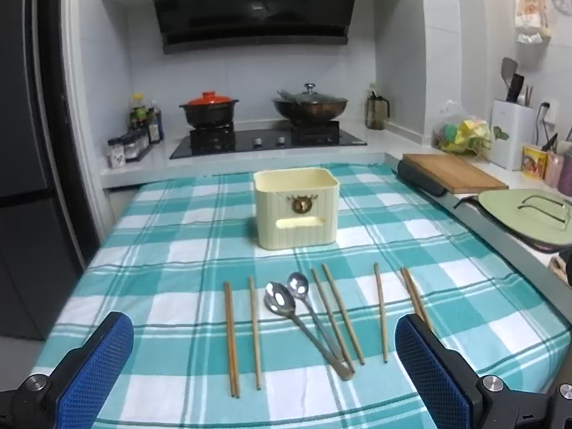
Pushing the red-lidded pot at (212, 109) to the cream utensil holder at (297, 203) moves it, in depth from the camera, closer
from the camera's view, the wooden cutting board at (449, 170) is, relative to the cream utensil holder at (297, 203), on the right.
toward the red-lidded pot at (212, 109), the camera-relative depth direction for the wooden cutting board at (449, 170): farther
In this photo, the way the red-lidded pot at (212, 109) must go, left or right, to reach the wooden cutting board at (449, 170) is right.
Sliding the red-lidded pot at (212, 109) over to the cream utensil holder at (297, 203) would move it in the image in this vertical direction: down.
